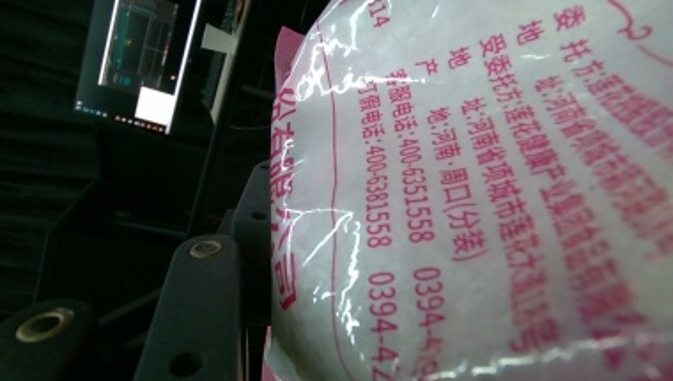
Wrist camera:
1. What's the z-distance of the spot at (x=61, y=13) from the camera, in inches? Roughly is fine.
Looks like 66 in.
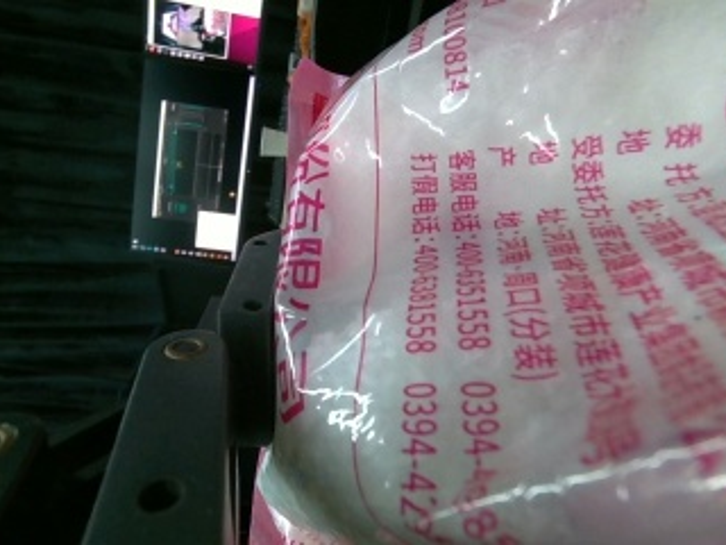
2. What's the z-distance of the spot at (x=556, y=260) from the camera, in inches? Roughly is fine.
Looks like 4 in.
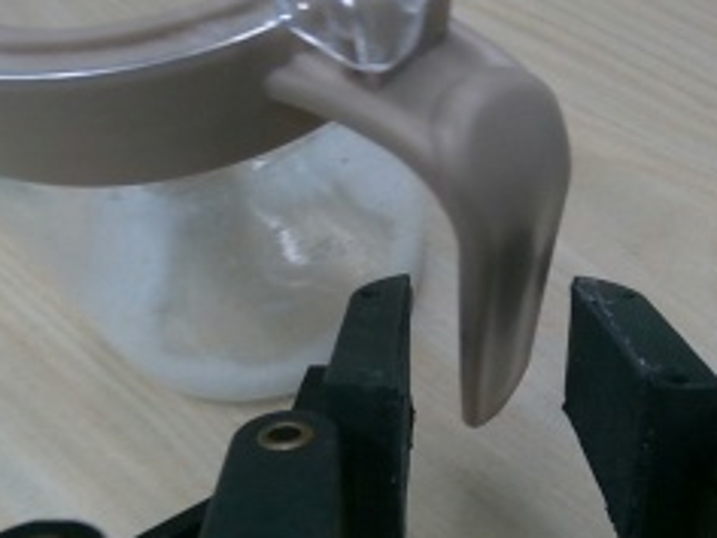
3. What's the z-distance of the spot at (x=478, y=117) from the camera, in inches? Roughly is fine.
Looks like 3 in.
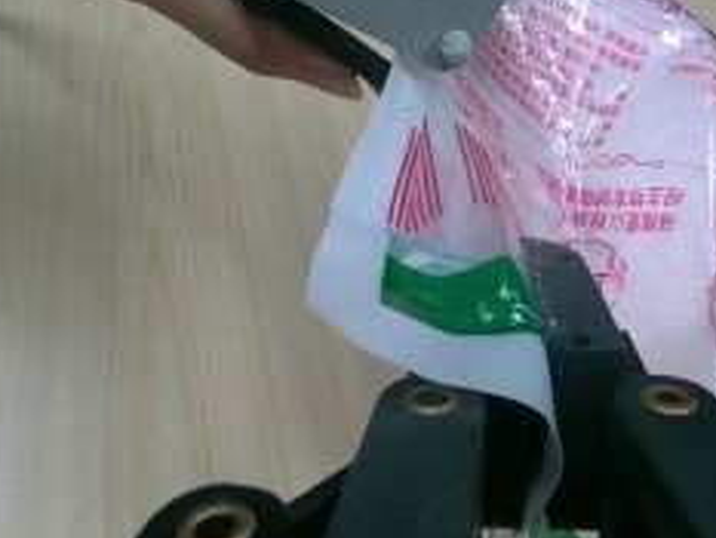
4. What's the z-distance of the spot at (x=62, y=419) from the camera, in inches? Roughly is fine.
Looks like 10 in.
